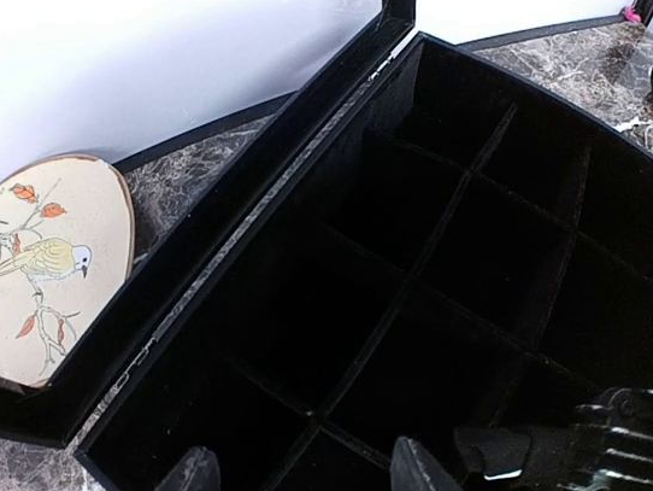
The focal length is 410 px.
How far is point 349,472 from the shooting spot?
7.21 inches

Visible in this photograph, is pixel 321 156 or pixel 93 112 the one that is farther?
pixel 93 112

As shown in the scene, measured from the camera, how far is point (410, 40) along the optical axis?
11.04 inches

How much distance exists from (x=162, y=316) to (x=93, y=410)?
5.8 cm

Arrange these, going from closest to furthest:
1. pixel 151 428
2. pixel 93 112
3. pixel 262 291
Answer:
pixel 151 428
pixel 262 291
pixel 93 112

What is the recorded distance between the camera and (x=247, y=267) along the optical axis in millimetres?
207

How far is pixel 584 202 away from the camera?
26.1 cm

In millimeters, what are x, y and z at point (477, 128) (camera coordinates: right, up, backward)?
(114, 87, -289)

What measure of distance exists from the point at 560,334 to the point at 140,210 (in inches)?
12.24

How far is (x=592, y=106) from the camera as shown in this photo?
1.168ft

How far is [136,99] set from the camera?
30.3 cm

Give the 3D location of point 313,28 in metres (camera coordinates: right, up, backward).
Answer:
(-0.009, 0.188, -0.326)

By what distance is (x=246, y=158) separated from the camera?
20.7 cm

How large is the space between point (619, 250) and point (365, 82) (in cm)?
21.8

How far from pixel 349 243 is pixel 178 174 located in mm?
169

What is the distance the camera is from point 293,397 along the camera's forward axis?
194 millimetres

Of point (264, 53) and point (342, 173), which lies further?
point (264, 53)

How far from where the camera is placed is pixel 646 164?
229mm

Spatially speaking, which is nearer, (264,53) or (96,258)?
(96,258)

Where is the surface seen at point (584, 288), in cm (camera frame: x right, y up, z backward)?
(16.5, -2.7, -22.7)

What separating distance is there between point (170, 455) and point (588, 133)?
0.331 metres

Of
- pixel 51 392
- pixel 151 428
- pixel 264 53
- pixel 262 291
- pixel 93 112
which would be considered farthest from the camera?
pixel 264 53

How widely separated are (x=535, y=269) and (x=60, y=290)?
0.326 meters
